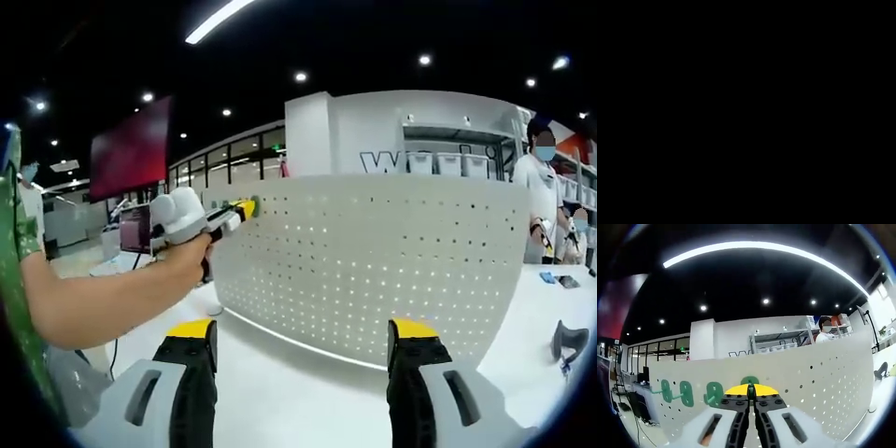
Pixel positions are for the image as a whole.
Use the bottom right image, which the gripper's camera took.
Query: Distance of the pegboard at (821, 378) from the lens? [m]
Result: about 0.127 meters
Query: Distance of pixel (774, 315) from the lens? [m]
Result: about 3.186 meters
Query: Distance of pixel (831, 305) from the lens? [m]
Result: about 2.902 meters
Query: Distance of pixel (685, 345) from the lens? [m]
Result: about 3.001 meters
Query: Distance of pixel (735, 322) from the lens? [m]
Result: about 2.900 meters
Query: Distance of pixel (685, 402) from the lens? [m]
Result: about 0.108 meters
